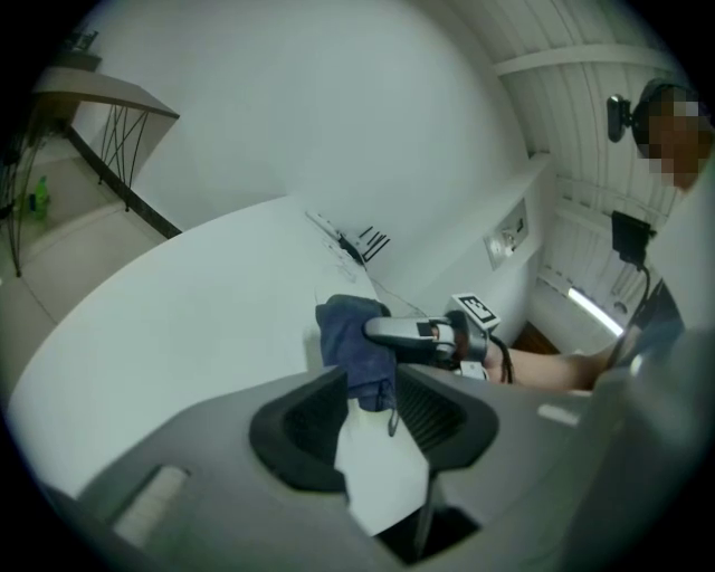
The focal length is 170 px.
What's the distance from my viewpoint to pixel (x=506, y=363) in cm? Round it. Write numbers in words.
sixteen centimetres
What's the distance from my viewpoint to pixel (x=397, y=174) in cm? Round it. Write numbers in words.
ninety-three centimetres
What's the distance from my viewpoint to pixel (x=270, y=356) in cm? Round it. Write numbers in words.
eighteen centimetres
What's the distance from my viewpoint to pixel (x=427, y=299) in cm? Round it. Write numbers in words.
one hundred thirty centimetres
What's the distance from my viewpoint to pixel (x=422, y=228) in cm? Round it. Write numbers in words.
one hundred seventeen centimetres
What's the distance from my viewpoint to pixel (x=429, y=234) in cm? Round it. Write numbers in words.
one hundred twenty centimetres
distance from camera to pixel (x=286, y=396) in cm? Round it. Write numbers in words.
seven centimetres
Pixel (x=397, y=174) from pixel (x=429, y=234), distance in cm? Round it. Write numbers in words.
fifty centimetres
